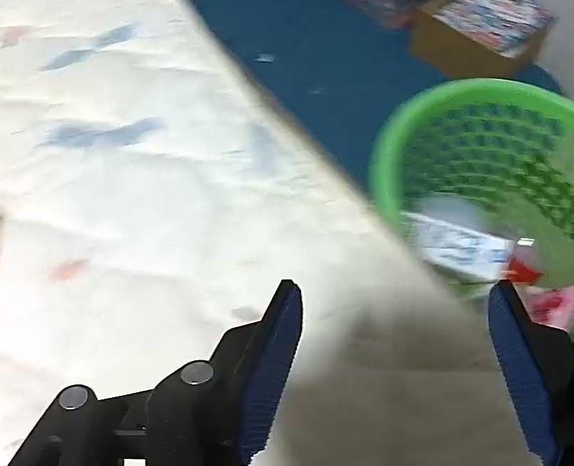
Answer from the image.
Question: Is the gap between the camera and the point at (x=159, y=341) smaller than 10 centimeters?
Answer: Nope

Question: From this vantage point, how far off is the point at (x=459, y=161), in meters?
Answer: 0.424

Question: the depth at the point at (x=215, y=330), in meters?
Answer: 0.205

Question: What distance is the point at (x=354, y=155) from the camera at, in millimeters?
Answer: 671

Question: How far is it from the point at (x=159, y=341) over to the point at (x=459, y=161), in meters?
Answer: 0.352

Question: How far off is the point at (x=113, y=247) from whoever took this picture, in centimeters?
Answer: 22.6

